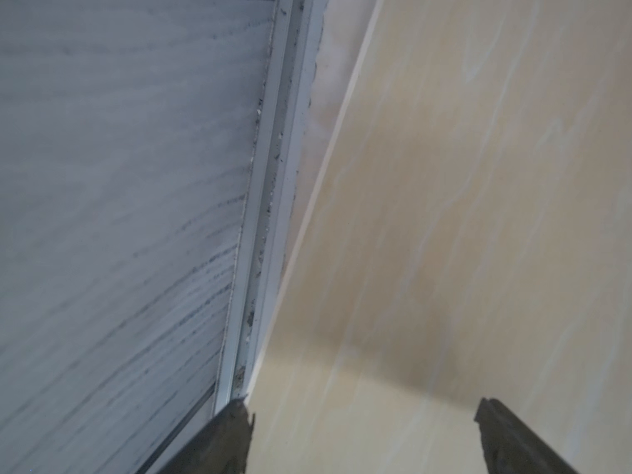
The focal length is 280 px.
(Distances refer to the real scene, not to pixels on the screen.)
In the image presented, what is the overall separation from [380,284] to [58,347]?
0.422ft

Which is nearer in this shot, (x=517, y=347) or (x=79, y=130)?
(x=517, y=347)

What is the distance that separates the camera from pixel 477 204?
101 mm

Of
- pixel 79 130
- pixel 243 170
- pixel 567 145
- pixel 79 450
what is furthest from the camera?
pixel 243 170

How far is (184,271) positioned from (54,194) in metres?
0.067

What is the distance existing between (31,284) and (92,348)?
37 millimetres

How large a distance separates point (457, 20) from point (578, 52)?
45mm

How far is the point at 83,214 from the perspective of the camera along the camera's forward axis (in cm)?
12.2

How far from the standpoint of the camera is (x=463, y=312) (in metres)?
0.100

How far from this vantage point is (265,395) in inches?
5.00

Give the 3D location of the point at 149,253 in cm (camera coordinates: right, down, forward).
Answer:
(-7.9, 0.8, 14.9)

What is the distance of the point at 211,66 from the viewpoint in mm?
159

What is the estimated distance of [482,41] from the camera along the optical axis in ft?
0.337

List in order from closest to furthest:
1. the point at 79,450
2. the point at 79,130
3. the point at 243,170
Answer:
1. the point at 79,130
2. the point at 79,450
3. the point at 243,170

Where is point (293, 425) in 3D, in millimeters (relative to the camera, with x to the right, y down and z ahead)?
(-9, 77, 121)

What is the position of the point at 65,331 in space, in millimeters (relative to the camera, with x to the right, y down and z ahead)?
(-97, 35, 124)

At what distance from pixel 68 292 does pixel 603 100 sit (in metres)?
0.211

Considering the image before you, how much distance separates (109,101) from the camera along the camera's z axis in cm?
12.1

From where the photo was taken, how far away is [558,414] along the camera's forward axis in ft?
0.288

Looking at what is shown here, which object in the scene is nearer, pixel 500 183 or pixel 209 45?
pixel 500 183

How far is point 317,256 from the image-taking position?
0.397ft

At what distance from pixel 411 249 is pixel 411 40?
7.9 cm

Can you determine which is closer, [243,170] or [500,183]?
[500,183]
